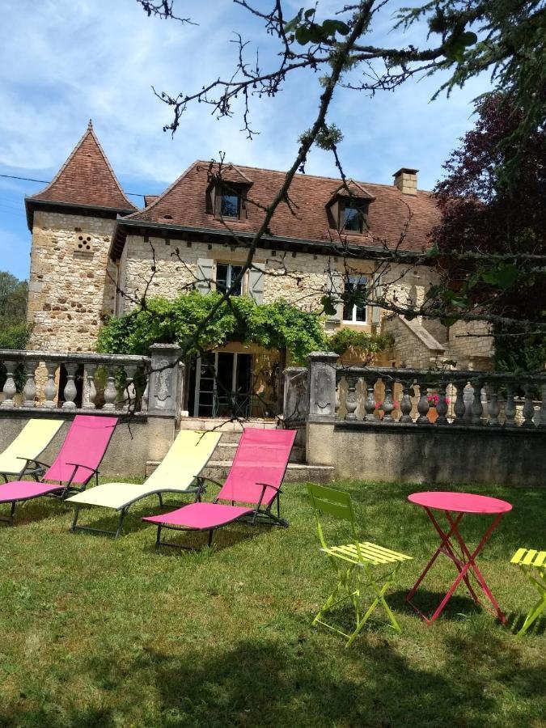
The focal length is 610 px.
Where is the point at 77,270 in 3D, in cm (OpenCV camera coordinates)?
(-587, -280, 1841)

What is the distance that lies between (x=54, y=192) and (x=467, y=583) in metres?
17.6

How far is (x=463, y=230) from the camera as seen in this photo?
48.9ft

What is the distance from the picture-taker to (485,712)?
3000mm

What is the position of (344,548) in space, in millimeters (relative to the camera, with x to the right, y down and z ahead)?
(492, 1277, 4242)

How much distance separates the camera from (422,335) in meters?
16.1

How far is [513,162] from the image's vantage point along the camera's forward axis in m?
6.25

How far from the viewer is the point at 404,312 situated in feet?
8.75

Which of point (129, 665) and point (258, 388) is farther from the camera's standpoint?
point (258, 388)

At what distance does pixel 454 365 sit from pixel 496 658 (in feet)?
5.74

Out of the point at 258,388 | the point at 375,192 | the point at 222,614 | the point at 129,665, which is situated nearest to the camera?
the point at 129,665

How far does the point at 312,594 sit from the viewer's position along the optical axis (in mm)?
4480

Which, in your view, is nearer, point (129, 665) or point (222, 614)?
point (129, 665)

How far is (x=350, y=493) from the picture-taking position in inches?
326

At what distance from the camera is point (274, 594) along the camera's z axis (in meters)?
4.48

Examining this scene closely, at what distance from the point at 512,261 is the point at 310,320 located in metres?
13.0

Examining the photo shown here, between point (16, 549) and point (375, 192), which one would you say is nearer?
point (16, 549)

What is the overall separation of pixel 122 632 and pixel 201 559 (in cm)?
149

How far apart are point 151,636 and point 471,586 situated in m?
2.28

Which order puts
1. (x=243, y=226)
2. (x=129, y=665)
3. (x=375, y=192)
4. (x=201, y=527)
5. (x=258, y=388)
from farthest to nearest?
(x=375, y=192) > (x=243, y=226) > (x=258, y=388) > (x=201, y=527) > (x=129, y=665)

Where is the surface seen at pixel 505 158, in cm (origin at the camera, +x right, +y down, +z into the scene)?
(482, -426, 1275)

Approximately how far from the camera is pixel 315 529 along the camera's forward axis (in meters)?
6.35

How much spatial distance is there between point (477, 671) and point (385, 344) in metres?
14.7
